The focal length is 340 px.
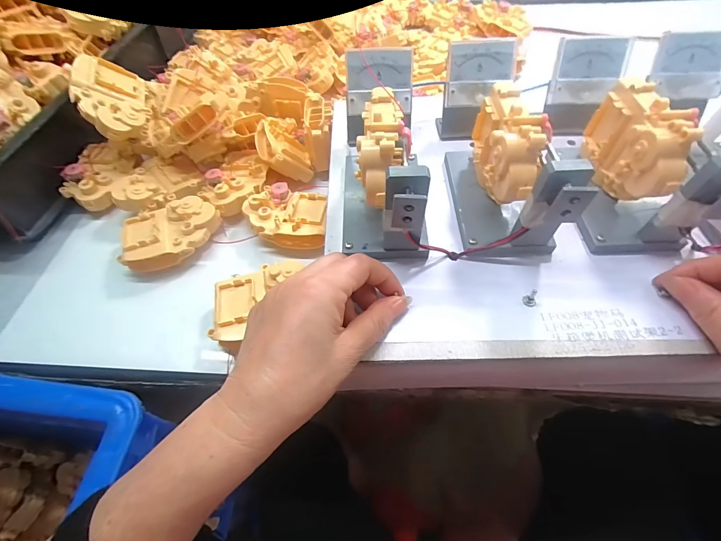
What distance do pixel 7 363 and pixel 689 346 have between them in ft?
1.77

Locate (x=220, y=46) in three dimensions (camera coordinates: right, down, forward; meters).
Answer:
(-0.239, -0.382, 0.577)

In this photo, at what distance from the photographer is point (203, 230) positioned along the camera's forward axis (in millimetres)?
348

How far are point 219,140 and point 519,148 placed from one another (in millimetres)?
323

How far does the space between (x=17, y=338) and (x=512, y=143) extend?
0.47 m

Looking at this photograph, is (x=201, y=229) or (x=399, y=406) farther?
(x=399, y=406)

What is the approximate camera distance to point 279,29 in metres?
0.60

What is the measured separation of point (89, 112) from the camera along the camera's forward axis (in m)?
0.36

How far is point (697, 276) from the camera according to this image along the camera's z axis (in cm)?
22.7

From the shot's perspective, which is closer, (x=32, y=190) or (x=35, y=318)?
(x=35, y=318)

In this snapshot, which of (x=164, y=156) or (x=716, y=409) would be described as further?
(x=164, y=156)

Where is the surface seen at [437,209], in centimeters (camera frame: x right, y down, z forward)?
(6.9, -5.4, 30.1)

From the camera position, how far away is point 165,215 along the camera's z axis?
0.36 meters

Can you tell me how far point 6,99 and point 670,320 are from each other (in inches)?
25.36

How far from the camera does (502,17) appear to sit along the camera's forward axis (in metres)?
0.54

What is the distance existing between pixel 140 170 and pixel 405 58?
32.3 centimetres

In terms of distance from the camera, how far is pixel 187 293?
0.34 meters

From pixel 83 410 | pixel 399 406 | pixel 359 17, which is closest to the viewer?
pixel 83 410

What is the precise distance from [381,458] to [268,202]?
0.73m

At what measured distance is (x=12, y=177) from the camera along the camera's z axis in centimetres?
35.8

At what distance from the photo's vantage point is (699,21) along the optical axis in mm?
638

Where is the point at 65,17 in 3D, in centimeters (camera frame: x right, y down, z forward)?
(-39.2, -33.6, 44.8)

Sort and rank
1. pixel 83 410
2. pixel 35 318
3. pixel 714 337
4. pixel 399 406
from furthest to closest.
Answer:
1. pixel 399 406
2. pixel 35 318
3. pixel 83 410
4. pixel 714 337
